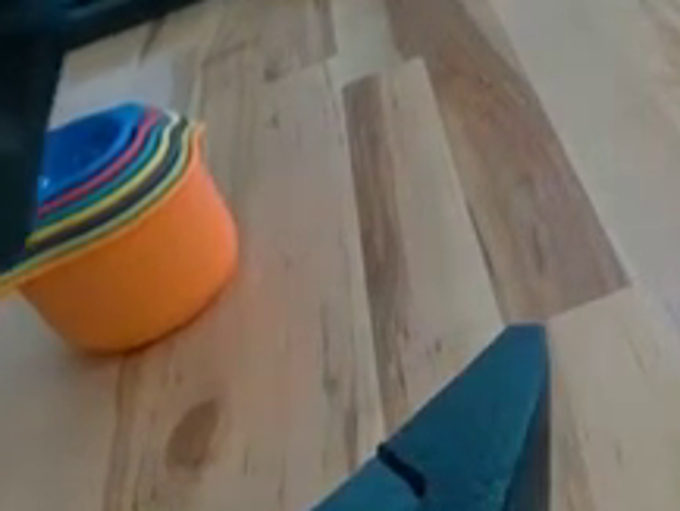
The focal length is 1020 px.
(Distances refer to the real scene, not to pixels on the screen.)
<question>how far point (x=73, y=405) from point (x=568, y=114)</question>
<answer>222 millimetres</answer>
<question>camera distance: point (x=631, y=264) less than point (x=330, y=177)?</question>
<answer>yep</answer>
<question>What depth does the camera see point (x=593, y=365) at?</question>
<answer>300 millimetres</answer>
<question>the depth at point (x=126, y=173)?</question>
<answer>380 millimetres</answer>
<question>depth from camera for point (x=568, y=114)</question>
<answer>416 millimetres</answer>
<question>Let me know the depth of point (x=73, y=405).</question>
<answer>399 millimetres</answer>
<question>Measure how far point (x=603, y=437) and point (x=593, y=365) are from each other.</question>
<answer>29 millimetres</answer>
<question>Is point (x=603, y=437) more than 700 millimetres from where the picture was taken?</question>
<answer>nope</answer>
